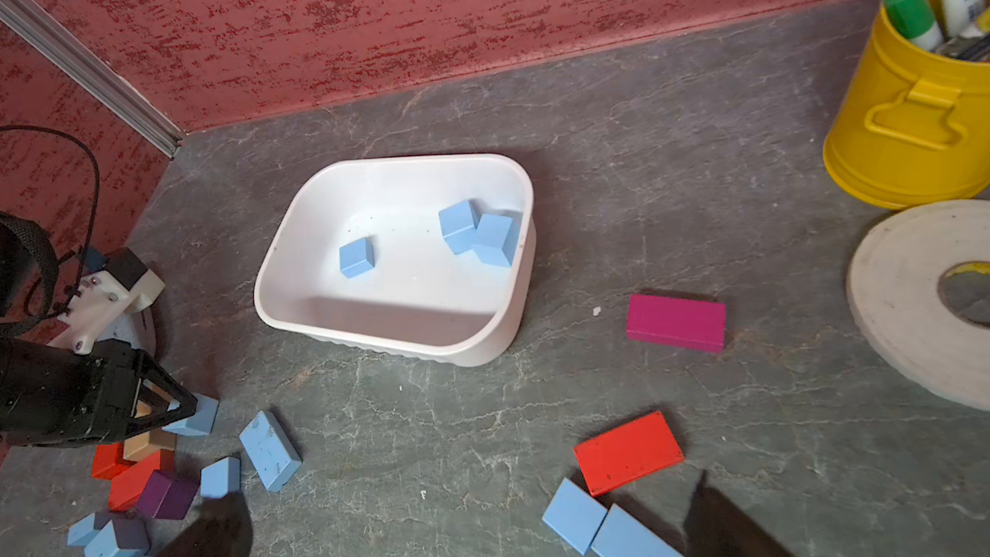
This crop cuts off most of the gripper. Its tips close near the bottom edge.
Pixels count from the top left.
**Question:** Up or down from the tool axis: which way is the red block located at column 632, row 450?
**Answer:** Down

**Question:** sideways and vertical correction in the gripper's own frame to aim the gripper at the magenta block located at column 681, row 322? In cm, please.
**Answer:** Right: 14.7 cm, then down: 8.0 cm

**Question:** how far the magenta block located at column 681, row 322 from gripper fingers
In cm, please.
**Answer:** 25.8 cm

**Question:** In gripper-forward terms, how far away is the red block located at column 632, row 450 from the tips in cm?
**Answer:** 14.2 cm

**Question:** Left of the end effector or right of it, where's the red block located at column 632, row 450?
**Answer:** Right

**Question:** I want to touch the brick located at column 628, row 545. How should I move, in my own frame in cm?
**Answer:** Right: 9.5 cm, then down: 16.2 cm, then forward: 10.3 cm

